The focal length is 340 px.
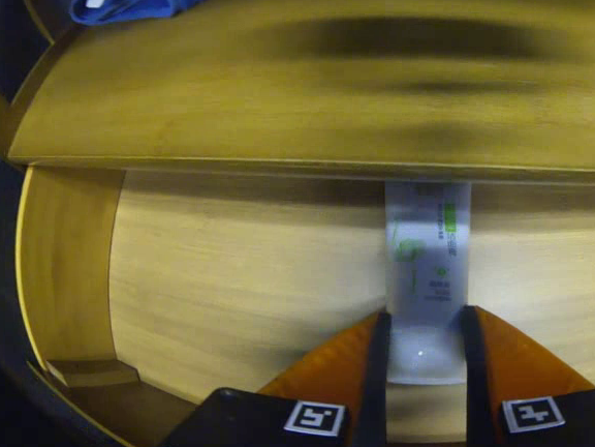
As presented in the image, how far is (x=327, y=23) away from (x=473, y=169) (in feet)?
0.29

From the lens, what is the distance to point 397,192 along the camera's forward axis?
0.16 metres

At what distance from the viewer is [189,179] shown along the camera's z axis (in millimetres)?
273

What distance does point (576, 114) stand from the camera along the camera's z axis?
0.07m

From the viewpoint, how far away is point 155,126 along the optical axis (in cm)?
12.2

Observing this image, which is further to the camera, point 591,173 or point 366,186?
point 366,186

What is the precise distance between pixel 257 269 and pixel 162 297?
9.5 centimetres

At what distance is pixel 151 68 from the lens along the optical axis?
13.8 centimetres

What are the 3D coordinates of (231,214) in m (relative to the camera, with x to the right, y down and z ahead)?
(-0.050, -0.006, 0.251)

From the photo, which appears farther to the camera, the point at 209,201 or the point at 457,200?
the point at 209,201

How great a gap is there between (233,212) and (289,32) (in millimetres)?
159

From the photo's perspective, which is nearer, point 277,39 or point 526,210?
point 277,39

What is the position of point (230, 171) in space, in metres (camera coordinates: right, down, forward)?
(-0.023, -0.018, 0.110)

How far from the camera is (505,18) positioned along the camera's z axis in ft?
0.30

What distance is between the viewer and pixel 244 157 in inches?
4.04

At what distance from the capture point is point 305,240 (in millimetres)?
228

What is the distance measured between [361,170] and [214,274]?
18.2 centimetres
